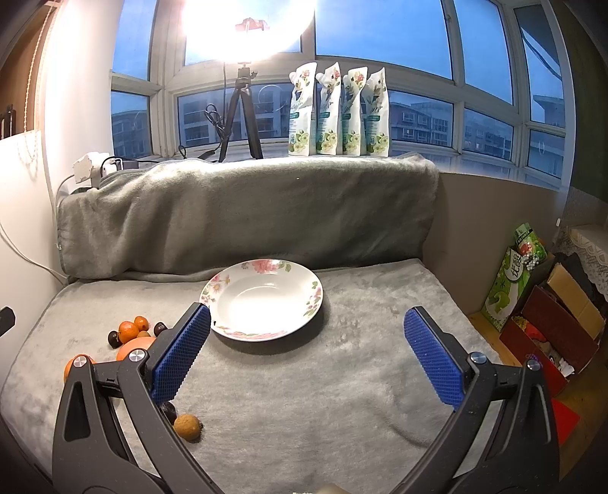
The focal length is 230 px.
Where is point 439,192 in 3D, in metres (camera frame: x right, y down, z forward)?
(0.259, -0.092, 0.396)

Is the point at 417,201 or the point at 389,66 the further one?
the point at 389,66

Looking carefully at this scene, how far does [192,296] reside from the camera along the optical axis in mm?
355

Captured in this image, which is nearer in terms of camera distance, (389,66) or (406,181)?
(406,181)

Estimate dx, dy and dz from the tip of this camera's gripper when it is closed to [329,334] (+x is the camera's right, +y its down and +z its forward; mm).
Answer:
(29, 88, 158)

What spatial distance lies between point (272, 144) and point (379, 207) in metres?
0.811

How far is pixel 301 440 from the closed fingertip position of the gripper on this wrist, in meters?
0.153

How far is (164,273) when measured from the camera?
0.404 meters

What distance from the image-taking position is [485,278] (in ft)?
1.740

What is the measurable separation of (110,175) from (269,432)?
1.554ft

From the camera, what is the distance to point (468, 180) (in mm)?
396

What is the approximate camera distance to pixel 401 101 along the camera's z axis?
1.015m

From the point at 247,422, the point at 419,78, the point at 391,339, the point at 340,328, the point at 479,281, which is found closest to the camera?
the point at 247,422

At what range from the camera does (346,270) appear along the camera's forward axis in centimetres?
41.7

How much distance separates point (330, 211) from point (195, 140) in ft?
3.112

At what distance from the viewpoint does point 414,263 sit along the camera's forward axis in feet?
1.380

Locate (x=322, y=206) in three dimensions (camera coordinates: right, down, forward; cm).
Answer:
(2.8, -5.4, 38.0)

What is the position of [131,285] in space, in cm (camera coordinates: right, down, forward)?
(-34.6, 9.2, 36.4)

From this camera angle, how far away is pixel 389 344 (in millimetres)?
263

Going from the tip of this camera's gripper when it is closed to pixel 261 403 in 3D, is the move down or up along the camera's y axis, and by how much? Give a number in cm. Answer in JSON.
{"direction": "down", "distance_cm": 13.3}

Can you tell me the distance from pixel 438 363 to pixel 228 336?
0.234 metres

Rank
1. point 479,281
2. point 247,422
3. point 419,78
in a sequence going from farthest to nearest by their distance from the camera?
point 419,78 > point 479,281 > point 247,422

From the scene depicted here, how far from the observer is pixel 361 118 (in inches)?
18.63

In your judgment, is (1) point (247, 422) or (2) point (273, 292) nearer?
(1) point (247, 422)

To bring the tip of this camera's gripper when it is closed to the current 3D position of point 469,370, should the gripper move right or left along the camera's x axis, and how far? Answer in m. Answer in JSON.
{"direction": "right", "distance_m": 0.056}

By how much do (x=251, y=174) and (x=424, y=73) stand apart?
123.9cm

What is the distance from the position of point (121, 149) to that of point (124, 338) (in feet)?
2.897
